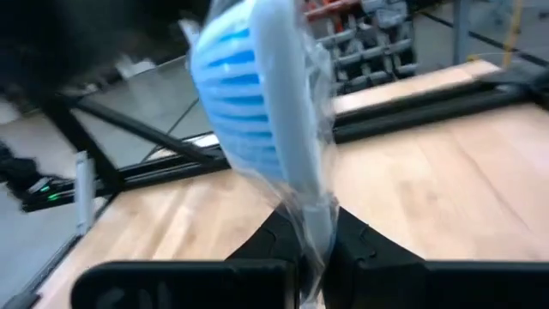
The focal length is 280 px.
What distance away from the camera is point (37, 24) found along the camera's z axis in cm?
9.5

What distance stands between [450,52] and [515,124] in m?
2.549

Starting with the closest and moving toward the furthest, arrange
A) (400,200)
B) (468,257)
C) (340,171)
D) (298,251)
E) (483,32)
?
(298,251), (468,257), (400,200), (340,171), (483,32)

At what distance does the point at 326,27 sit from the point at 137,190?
1727 millimetres

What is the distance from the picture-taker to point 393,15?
1732 mm

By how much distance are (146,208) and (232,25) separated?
0.497 metres

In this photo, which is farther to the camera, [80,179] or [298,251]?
[80,179]

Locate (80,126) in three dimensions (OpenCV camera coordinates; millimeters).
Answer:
(-356, -54, 501)

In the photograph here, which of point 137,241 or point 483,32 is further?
point 483,32

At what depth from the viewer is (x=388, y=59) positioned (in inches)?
74.50

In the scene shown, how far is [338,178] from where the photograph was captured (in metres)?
0.386

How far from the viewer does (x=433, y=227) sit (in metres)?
0.276

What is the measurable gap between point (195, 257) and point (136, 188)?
0.942 feet

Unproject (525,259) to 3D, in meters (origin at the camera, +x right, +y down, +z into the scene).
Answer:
(0.203, 0.084, 0.225)

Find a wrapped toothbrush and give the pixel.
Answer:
(266, 112)

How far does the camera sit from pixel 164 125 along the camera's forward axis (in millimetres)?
3130

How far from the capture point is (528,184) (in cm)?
27.8

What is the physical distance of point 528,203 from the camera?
26.2cm
